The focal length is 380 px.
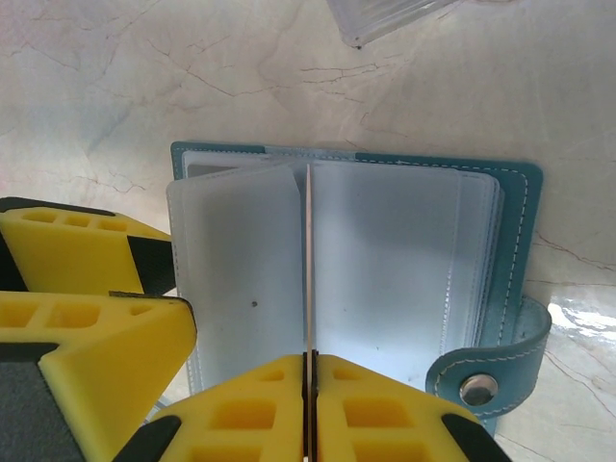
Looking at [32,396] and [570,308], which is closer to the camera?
[32,396]

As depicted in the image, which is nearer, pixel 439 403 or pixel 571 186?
pixel 439 403

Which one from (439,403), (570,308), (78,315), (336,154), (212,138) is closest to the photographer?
(439,403)

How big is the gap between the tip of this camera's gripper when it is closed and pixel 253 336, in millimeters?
45

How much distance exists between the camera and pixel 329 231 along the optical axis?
0.496ft

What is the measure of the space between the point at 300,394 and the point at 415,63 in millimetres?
104

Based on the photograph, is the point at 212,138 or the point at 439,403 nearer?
the point at 439,403

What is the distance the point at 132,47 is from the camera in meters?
0.192

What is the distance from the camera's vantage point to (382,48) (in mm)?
124

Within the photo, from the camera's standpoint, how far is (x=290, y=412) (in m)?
0.064

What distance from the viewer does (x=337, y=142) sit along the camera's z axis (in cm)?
14.2

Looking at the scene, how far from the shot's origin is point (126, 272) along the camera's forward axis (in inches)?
5.58

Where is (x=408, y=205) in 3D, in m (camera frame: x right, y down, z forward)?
(0.037, -0.009, 0.132)

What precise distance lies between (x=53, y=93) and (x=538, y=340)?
0.295m

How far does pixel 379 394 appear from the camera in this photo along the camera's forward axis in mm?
70

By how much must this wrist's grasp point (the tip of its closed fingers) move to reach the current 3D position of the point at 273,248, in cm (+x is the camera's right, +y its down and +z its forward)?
(-1.2, -2.9, 4.4)

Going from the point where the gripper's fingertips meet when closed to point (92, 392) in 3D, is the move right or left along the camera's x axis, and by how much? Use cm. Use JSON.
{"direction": "left", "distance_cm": 4.7}

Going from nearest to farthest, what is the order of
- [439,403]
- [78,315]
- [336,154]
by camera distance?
1. [439,403]
2. [78,315]
3. [336,154]

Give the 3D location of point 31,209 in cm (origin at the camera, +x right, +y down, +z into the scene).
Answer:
(-10.0, -0.8, 13.7)

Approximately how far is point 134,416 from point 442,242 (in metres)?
0.105

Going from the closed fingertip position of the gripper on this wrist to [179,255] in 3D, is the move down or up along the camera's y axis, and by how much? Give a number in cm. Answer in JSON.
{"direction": "up", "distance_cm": 2.8}

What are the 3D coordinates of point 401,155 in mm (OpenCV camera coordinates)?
(34, -26, 130)

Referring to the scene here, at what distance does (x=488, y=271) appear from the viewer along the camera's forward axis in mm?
121

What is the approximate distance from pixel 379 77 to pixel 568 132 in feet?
0.191

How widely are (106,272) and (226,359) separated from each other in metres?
0.057

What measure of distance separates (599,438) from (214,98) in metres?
0.191

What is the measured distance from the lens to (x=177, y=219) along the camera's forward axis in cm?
10.5
